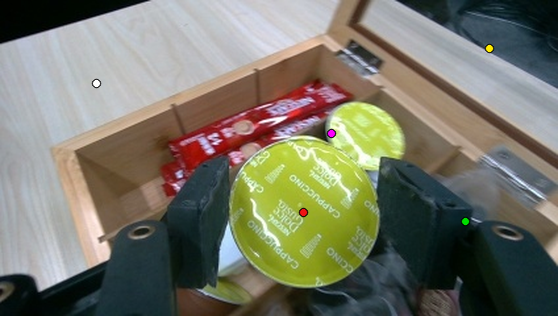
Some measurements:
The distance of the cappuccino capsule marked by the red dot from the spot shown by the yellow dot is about 183 centimeters.
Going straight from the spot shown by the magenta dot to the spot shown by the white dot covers 28 centimeters.
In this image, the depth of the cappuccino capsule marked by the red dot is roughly 8 centimeters.
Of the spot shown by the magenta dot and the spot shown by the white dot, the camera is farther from the spot shown by the white dot.
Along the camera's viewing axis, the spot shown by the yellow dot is 145 centimeters out.
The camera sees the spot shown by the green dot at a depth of 7 centimeters.
